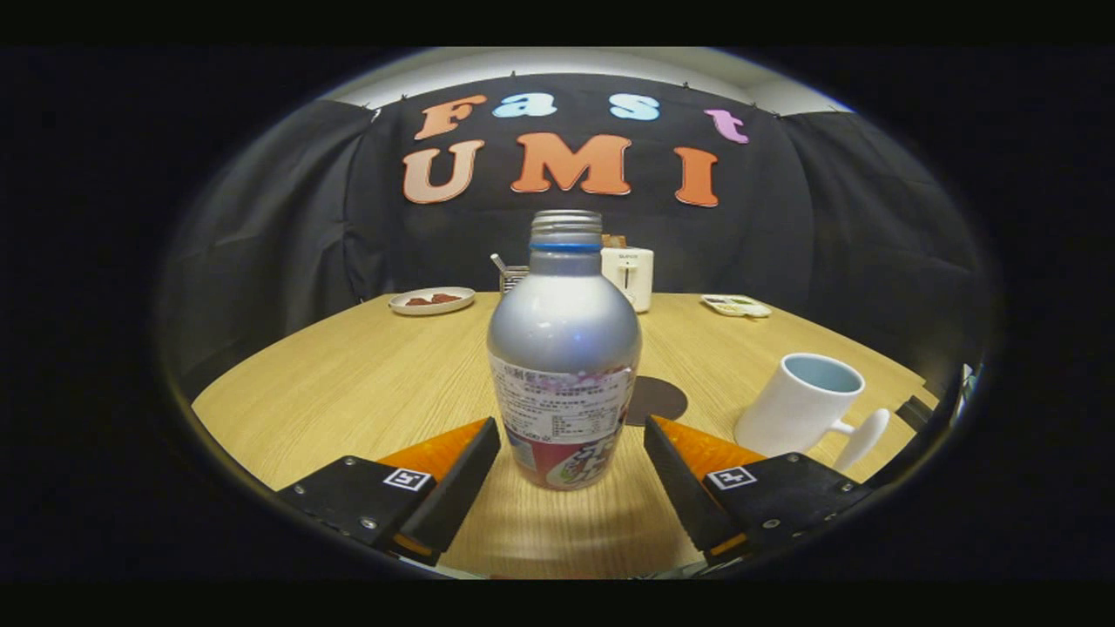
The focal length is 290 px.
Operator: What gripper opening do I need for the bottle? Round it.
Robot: It's about 6cm across.
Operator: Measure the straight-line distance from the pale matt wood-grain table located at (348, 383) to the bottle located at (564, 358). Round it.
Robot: My estimate is 32cm.
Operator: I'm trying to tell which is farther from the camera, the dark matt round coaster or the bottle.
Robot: The dark matt round coaster, it's more distant.
